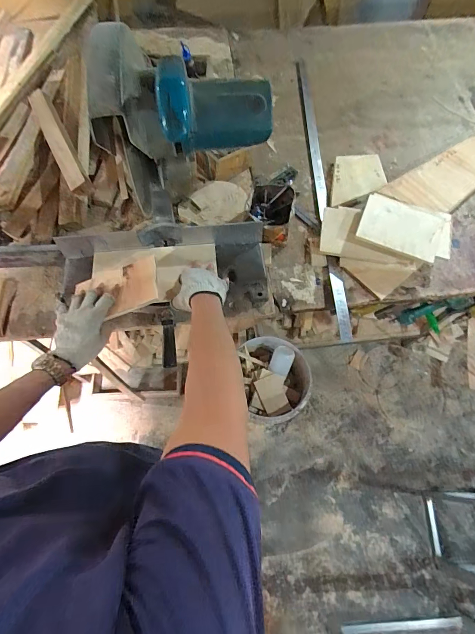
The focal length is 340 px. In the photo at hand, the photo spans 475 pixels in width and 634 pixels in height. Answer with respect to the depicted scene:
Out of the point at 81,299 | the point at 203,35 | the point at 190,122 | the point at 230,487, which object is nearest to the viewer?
the point at 230,487

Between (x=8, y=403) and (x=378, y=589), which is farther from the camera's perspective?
(x=378, y=589)

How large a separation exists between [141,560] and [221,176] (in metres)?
0.918

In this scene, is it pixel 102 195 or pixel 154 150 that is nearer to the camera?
pixel 154 150

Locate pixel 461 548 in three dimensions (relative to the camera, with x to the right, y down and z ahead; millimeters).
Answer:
(763, 789, 1167)

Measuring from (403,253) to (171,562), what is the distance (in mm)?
758

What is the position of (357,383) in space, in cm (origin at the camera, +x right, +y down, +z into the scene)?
(50.0, 27.9, 142.9)

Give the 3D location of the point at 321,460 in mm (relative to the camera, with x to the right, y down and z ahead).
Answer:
(322, 553, 1319)

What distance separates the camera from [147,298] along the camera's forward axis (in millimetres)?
636

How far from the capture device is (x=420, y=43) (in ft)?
3.521

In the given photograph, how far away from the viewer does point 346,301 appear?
0.755 metres

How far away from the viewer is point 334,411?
4.568 feet

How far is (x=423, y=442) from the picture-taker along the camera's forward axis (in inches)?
52.27

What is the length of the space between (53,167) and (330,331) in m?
1.013

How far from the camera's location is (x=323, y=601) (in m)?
1.133

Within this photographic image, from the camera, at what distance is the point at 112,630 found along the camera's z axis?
0.142m

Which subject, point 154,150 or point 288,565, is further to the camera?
point 288,565

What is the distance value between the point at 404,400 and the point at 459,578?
0.590 meters

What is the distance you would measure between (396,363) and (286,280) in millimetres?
892

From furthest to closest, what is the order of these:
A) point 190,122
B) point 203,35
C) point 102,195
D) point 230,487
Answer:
1. point 203,35
2. point 102,195
3. point 190,122
4. point 230,487

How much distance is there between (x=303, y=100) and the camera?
0.988m

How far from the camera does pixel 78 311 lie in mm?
620

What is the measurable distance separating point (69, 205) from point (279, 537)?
1.236 meters
